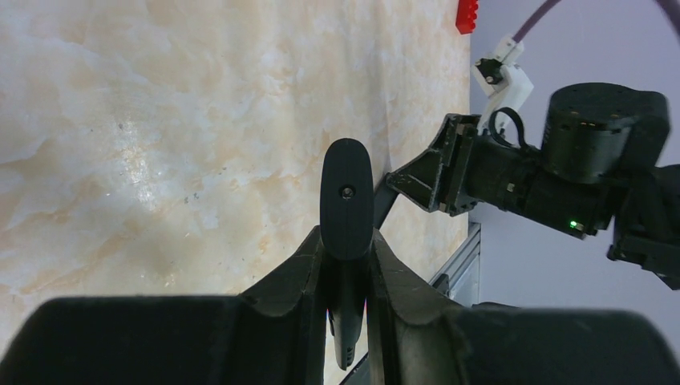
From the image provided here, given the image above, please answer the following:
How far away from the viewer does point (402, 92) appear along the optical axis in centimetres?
44.1

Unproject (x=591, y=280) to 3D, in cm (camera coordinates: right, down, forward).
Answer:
(48.7, 17.4, 68.0)

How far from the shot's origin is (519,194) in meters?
0.298

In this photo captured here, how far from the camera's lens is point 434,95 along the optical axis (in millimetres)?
522

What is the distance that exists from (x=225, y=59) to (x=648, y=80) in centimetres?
64.6

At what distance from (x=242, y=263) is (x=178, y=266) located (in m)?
0.052

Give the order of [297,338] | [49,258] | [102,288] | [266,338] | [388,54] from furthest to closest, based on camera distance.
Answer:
[388,54] > [102,288] > [49,258] > [297,338] > [266,338]

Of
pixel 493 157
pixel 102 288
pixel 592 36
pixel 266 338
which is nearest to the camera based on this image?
pixel 266 338

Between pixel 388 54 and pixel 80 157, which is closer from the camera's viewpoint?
pixel 80 157

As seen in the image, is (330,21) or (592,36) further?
(592,36)

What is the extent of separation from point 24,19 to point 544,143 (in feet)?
1.042

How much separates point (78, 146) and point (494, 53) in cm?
32.3

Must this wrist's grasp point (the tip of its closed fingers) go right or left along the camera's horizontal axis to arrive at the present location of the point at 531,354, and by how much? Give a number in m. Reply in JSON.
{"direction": "right", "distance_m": 0.017}

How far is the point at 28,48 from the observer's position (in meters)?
0.157

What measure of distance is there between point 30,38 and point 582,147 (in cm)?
32.1

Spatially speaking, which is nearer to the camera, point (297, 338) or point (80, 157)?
point (297, 338)

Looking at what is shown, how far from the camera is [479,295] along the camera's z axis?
83.9 centimetres

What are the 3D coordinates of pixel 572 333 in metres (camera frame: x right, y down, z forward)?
(0.022, 0.014, 0.033)

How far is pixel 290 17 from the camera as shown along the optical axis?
11.01 inches

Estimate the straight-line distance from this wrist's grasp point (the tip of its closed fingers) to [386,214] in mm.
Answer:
289

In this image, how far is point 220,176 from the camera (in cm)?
24.5

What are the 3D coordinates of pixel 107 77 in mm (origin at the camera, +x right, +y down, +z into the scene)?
(-127, -62, 183)

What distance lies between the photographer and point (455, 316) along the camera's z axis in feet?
0.132

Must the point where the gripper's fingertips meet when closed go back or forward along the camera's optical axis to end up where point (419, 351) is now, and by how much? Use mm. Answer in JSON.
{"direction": "back", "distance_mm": 99}

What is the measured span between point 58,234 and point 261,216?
131mm

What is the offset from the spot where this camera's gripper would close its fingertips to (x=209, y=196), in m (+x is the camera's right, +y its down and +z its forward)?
(-0.094, -0.017, 0.090)

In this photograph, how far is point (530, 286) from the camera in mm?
758
